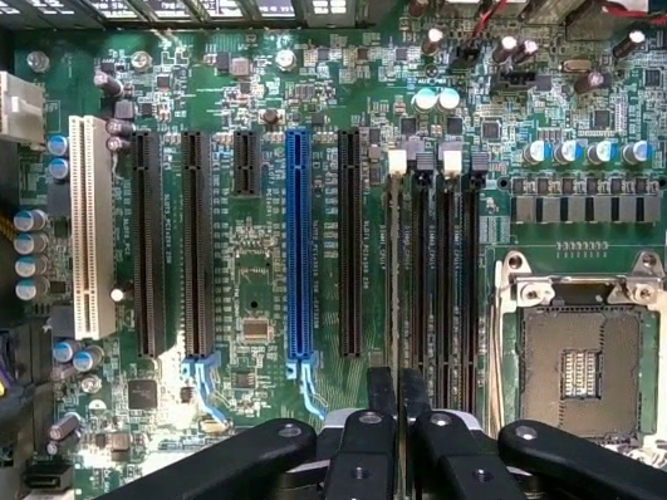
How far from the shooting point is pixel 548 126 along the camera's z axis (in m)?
0.195

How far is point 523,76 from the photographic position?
0.187 metres

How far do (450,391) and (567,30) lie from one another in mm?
153

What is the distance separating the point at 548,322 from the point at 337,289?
8.7 cm

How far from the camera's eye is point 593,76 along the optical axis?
0.182m

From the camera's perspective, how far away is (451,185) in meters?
0.190

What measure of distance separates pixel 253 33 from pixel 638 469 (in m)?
0.189

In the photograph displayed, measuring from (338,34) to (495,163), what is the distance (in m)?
0.082

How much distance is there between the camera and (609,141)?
187 mm

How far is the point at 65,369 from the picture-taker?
0.196m

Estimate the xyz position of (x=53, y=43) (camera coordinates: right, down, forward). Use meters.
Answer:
(-0.111, -0.082, 0.198)

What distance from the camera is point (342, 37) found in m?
0.196

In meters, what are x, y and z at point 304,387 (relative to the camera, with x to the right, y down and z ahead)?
(-0.011, 0.052, 0.189)

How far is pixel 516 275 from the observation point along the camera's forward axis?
19.8 cm
